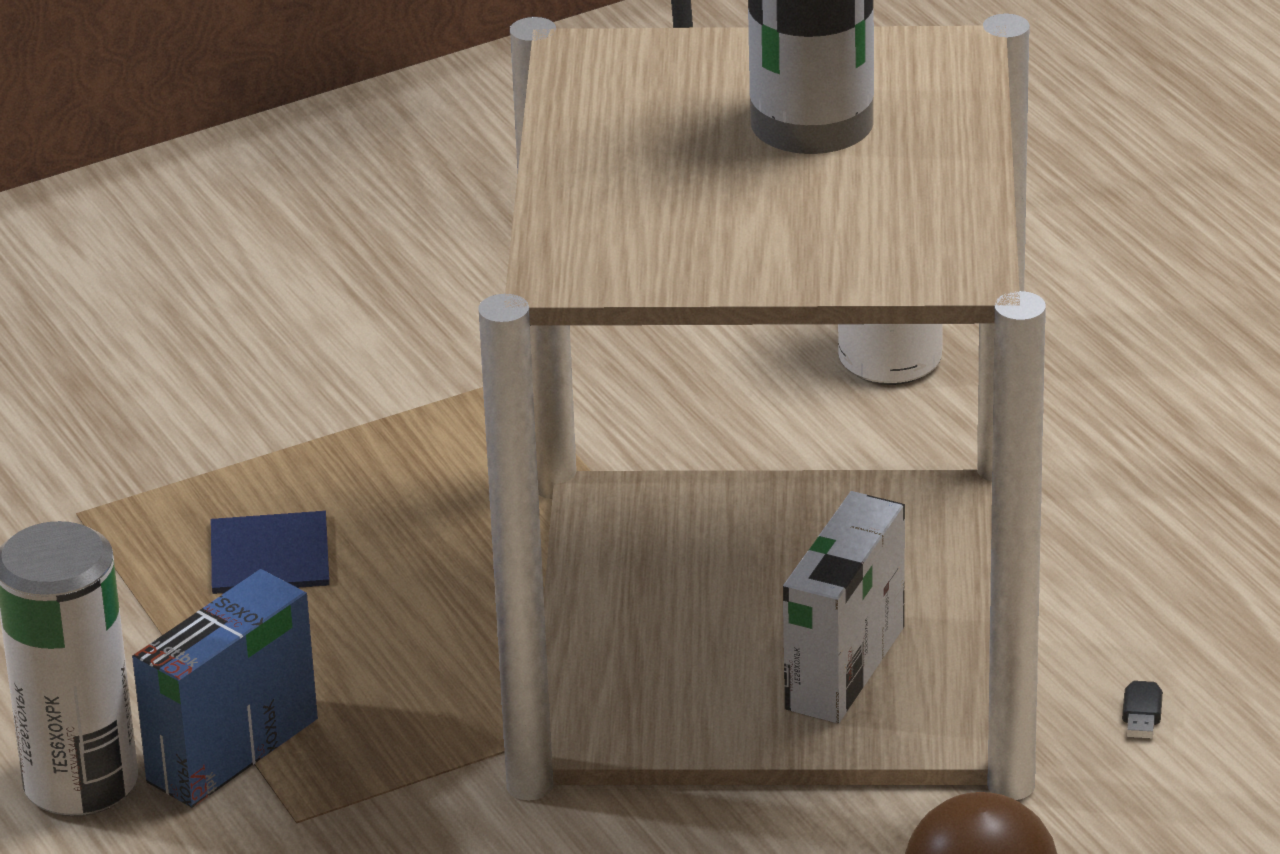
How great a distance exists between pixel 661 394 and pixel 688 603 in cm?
19.1

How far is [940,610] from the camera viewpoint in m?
2.30

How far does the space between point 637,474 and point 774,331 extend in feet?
0.51

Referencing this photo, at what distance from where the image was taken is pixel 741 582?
2.33m

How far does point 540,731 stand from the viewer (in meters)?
2.19

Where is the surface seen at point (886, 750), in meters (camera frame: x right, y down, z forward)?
(0.113, 0.148, 2.219)

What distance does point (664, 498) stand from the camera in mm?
2384

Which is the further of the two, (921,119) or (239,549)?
(239,549)

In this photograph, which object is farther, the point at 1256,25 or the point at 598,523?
the point at 1256,25

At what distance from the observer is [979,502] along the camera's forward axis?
237.4 cm

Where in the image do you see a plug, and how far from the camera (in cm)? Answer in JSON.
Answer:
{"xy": [1142, 708], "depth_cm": 224.3}

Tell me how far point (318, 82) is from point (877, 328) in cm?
42.8

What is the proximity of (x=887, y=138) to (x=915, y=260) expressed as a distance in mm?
100

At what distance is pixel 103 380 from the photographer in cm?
250.1

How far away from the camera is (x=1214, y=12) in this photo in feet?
9.09

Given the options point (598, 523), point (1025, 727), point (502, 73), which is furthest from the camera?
point (502, 73)

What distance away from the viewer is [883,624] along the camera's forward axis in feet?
7.42

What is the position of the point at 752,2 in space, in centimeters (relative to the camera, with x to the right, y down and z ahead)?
(5.0, -18.7, 213.9)
